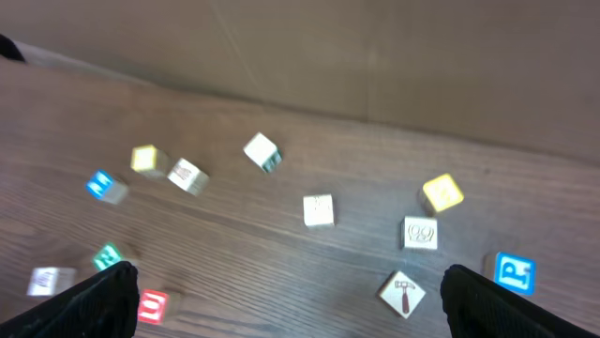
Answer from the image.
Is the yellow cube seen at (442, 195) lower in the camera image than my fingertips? No.
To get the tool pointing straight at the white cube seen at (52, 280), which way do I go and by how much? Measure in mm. left: 292 and down: 199
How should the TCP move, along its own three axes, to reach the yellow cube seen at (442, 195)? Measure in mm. right: 143, down: 79 and forward: 191
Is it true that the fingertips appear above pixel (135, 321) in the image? Yes.
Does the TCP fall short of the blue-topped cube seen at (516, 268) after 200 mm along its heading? No.
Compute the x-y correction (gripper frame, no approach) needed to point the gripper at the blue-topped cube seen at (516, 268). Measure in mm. right: 192 and down: 119
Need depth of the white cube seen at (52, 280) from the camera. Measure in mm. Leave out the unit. 358
